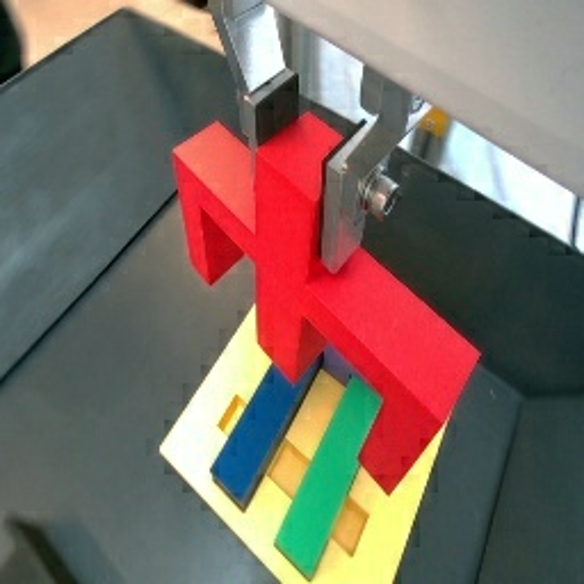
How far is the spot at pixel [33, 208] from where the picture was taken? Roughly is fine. 18 inches
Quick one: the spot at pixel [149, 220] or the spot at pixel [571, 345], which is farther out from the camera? the spot at pixel [149, 220]
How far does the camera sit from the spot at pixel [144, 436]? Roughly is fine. 16 inches
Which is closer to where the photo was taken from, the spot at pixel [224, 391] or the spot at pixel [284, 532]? the spot at pixel [284, 532]
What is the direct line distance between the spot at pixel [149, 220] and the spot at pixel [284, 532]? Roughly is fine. 16 inches
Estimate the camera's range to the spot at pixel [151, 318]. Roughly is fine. 19 inches
